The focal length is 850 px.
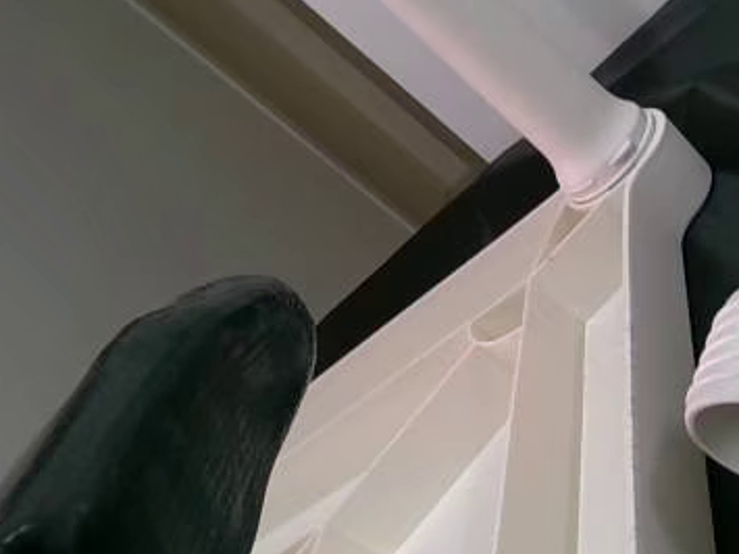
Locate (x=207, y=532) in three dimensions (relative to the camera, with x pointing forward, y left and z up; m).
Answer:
(0.078, 0.014, -0.022)

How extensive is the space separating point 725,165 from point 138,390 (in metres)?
0.296

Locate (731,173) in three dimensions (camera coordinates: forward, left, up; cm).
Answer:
(30.9, -14.0, 4.0)

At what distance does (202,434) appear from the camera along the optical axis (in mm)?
77

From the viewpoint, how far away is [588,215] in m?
0.323

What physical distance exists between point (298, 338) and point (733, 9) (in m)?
0.418

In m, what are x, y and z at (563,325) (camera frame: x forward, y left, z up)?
(0.296, -0.069, -0.017)

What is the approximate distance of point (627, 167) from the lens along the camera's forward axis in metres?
0.330

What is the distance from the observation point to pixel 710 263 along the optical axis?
10.94 inches

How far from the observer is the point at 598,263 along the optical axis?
0.310m

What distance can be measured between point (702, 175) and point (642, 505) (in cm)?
17.7

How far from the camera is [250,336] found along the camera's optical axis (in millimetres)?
87

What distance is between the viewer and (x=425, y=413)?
33.4cm

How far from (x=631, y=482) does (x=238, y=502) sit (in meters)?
0.128

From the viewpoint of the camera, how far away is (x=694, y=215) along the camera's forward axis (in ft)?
1.018

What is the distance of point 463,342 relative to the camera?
343 mm
